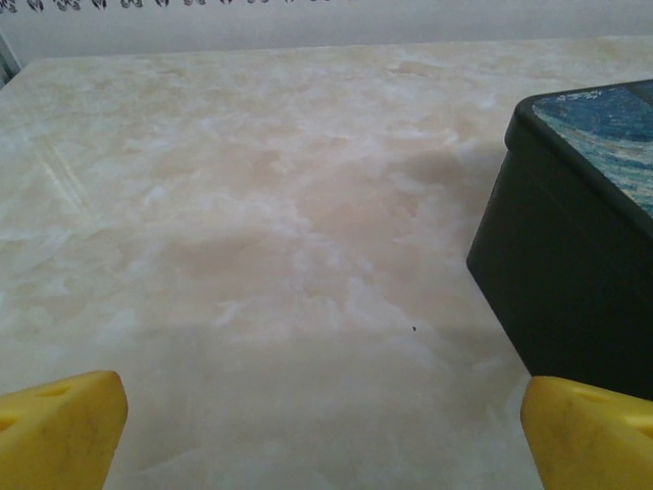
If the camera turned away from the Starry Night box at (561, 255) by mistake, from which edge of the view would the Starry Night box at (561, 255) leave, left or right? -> Right
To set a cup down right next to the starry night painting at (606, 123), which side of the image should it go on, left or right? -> Right
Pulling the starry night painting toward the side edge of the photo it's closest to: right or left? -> Right
